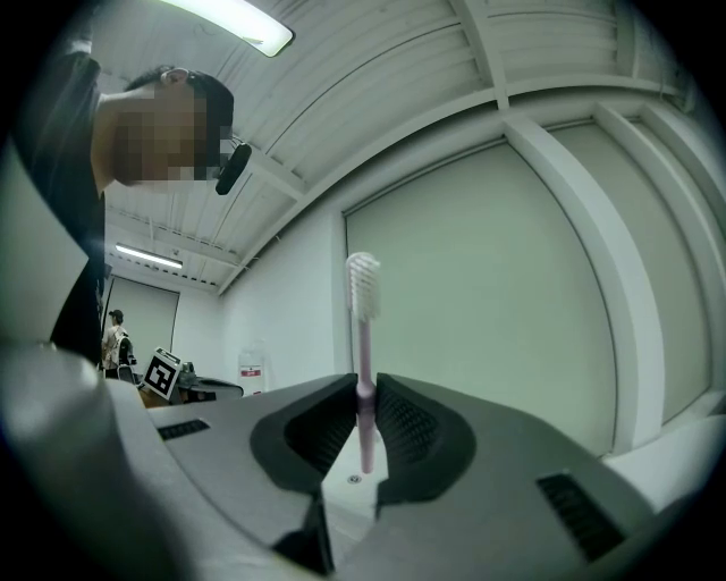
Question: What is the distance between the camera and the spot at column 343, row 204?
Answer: 1.512 metres.

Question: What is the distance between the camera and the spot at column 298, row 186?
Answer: 1.442 metres.

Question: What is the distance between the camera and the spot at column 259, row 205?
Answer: 1.703 metres.

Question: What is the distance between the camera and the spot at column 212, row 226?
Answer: 1.819 metres.

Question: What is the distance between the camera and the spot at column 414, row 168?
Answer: 1.181 metres.

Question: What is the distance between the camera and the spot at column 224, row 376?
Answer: 2.637 metres.

